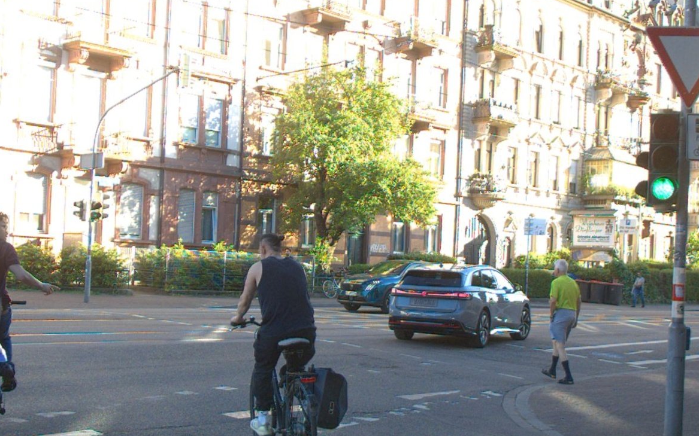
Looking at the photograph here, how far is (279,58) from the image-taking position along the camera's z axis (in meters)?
42.1

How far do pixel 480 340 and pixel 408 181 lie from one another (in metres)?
19.1

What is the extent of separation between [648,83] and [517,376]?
174 feet

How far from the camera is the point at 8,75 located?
32.7 metres

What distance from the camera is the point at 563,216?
5858 cm

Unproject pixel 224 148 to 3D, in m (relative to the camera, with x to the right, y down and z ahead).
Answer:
(-5.08, -2.71, 39.33)

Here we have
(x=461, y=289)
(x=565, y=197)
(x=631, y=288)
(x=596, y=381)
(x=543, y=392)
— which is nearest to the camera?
(x=543, y=392)

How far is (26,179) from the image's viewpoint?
33402mm

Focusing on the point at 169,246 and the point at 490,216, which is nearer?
the point at 169,246

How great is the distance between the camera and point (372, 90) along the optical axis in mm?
39203

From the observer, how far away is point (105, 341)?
15.4 metres

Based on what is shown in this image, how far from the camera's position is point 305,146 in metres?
37.9

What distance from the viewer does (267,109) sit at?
41.6m

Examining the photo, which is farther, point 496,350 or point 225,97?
point 225,97

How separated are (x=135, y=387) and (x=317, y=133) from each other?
26.1m

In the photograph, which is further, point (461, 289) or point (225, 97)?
point (225, 97)

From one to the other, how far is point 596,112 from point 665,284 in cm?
1416

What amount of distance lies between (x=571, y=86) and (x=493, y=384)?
156ft

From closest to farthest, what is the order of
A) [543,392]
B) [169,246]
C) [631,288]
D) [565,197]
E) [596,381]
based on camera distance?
[543,392] → [596,381] → [169,246] → [631,288] → [565,197]

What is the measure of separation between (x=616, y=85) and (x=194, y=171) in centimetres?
3227

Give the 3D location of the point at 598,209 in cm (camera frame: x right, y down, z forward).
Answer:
(1322, -42, 5217)

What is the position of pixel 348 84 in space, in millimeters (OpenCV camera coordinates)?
(-59, -5251, 40115)

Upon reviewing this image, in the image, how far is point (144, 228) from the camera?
36.9 metres
